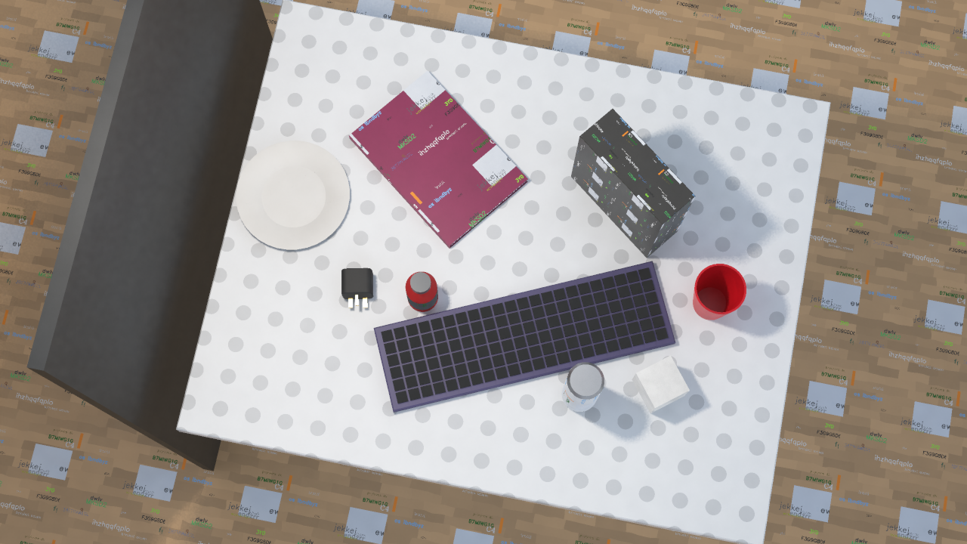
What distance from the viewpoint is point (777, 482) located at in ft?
9.135

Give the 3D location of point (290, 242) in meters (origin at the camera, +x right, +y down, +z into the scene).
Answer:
(-0.293, -0.044, 2.246)

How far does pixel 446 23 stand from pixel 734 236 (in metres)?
0.972

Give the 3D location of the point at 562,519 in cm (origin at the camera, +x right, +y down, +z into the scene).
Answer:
(14.8, 46.2, 276.6)

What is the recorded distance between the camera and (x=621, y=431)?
2.196 metres

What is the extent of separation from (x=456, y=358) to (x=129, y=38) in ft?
2.309

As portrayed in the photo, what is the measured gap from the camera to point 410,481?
9.123 feet

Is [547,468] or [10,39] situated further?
[10,39]

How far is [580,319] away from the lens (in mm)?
2217

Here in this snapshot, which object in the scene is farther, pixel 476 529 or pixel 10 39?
pixel 10 39

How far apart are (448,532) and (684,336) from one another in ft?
2.471

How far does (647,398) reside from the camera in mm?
2164

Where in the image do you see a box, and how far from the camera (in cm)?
[630,183], 208.1 cm

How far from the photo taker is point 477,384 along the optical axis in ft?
7.198

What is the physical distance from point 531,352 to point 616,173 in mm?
308

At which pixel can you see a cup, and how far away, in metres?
[718,291], 2.242 metres

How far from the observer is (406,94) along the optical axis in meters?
2.300

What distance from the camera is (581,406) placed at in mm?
2140

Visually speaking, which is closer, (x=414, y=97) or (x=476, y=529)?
(x=414, y=97)
